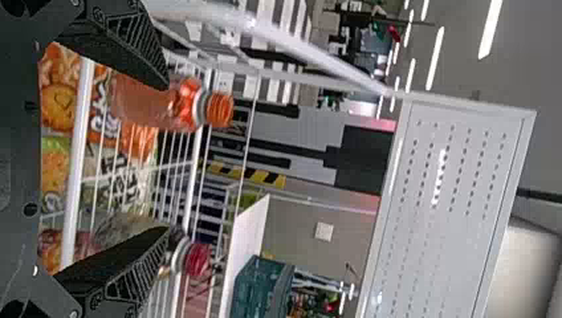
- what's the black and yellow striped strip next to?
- it's next to the white wire rack, seen just past its bars.
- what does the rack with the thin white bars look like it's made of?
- it looks like white-coated metal wire.
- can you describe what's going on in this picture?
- a black gripper is reaching around bottles by a white wire rack, with colourful packaging printed with fruit behind them. the view is turned sideways, and there's a white perforated panel on the right, a teal crate near the bottom and bright ceiling lights in the background.
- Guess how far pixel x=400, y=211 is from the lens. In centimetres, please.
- 46.9 centimetres
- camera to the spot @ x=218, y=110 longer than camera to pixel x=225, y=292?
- no
